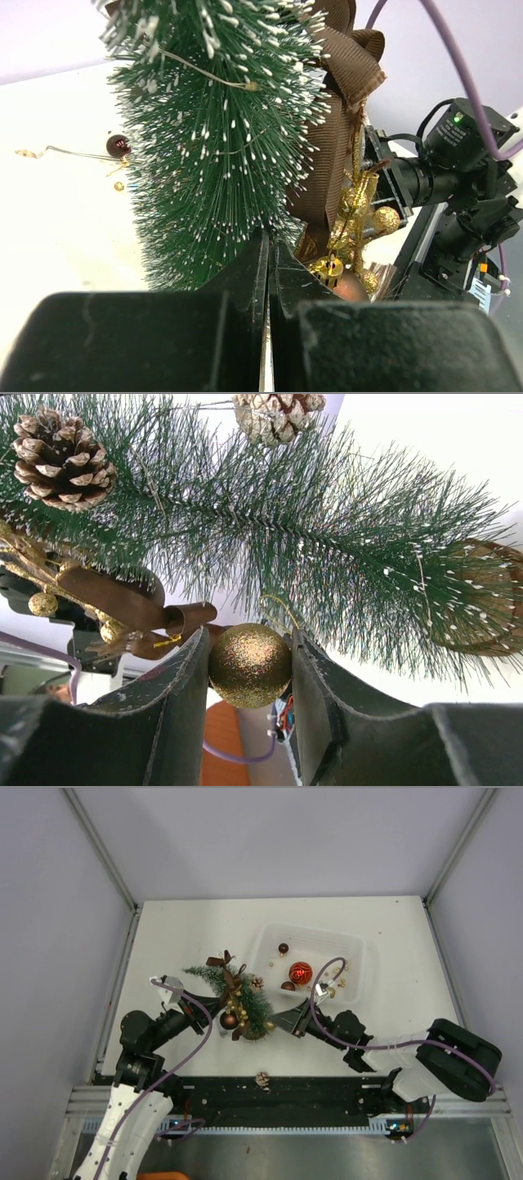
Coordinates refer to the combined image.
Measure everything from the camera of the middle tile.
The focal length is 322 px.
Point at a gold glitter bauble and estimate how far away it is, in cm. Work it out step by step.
Location: (249, 667)
Edge pixels: (250, 623), (250, 708)
Apparent size = 708 - 623 = 85 px
Physical size ≈ 3.4 cm
Distance = focal length × physical size / apparent size = 322 × 3.4 / 85 = 12.9 cm
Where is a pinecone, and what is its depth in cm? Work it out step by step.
Location: (62, 451)
Edge pixels: (25, 484), (93, 435)
Apparent size = √((93 - 25)² + (484 - 435)²) = 84 px
Physical size ≈ 3.7 cm
Distance = focal length × physical size / apparent size = 322 × 3.7 / 84 = 14.2 cm
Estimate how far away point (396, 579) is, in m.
0.165
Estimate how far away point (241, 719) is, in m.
0.689
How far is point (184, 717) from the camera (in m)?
0.077
